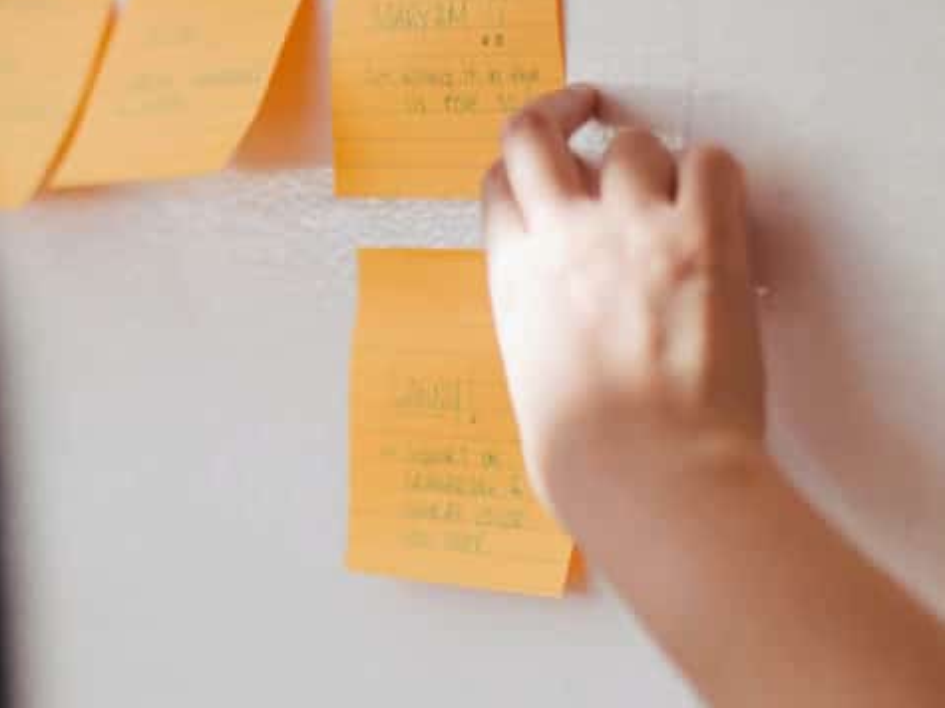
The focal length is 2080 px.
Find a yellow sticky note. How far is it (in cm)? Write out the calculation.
Position in the image: (440, 434)
Endpoints: (400, 251), (472, 585)
Apparent size = sqrt((472 - 400)^2 + (585 - 251)^2) = 342 px
Actual size: about 12.9 cm
Distance from the camera = focal length * actual size / apparent size = 2080 * 12.9 / 342 = 78.5 cm
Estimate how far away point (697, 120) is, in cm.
72.7
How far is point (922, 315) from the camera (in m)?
0.69
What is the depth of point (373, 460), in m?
0.80
